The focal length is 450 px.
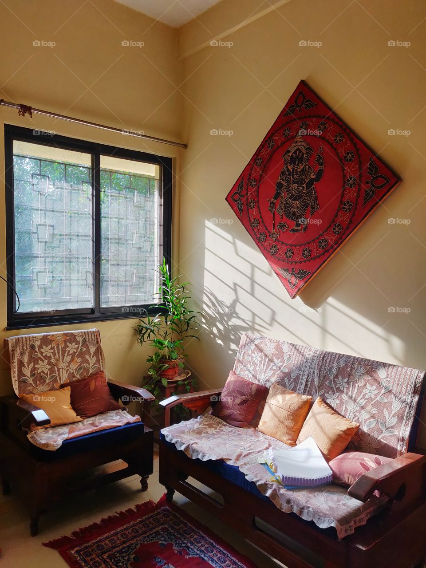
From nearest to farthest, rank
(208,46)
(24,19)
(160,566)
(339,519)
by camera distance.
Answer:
(339,519) < (160,566) < (24,19) < (208,46)

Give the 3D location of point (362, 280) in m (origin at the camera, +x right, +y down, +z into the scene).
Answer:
(0.91, -0.02, 2.74)

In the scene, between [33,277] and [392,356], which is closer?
[392,356]

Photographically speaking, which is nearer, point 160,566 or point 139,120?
point 160,566

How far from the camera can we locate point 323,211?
9.55ft

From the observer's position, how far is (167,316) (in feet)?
13.1

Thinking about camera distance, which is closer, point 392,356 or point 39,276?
point 392,356

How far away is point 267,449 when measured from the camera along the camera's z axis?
2.51 meters

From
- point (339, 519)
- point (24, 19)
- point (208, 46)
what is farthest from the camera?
point (208, 46)

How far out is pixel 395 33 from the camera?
252 centimetres

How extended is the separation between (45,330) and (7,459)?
0.91 m

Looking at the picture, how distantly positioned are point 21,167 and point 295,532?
114 inches

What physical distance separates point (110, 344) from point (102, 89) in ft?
6.69

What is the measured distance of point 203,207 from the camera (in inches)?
152

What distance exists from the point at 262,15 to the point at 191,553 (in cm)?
353

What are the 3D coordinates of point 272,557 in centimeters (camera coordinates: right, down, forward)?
(31, 142, 233)

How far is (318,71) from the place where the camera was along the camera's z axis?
293cm

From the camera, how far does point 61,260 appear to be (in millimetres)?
3434

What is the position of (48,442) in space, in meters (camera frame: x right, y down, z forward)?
(-0.93, 0.90, 2.54)

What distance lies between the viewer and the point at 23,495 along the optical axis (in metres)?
2.62

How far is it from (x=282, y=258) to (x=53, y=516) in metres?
2.19

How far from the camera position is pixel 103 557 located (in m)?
2.31

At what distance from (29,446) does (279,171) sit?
2390 millimetres
